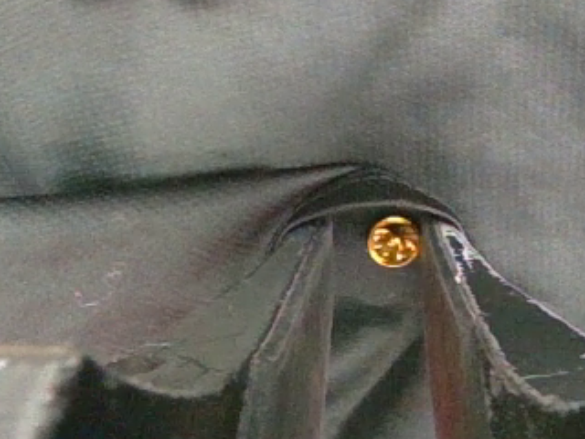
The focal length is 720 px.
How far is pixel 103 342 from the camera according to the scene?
156 millimetres

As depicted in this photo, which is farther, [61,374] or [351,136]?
[351,136]

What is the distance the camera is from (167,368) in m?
0.07

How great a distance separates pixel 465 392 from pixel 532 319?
1.5 cm

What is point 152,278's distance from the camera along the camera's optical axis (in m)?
0.15

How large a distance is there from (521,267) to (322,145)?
0.05 meters

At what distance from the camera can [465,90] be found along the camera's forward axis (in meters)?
0.14

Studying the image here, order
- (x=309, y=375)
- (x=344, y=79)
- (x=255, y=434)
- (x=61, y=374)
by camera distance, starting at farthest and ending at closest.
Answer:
1. (x=344, y=79)
2. (x=309, y=375)
3. (x=255, y=434)
4. (x=61, y=374)

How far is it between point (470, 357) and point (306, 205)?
0.229 ft

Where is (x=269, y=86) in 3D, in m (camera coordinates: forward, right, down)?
(0.139, -0.004, -0.026)

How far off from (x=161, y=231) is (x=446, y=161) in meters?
0.06

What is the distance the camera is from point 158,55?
0.14 m

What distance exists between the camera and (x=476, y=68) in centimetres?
13.5

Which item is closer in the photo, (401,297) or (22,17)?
(22,17)

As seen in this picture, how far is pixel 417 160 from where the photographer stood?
0.14m

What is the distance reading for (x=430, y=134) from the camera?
0.14 metres

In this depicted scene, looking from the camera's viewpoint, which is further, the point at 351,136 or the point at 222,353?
the point at 351,136

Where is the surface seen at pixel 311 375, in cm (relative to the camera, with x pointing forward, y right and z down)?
(11.6, 0.3, 2.4)

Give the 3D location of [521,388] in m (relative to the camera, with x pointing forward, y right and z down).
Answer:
(0.062, 0.020, 0.015)

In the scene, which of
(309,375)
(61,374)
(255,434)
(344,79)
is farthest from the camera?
(344,79)

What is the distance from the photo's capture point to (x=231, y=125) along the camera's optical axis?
142mm

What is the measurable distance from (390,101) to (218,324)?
6.6cm
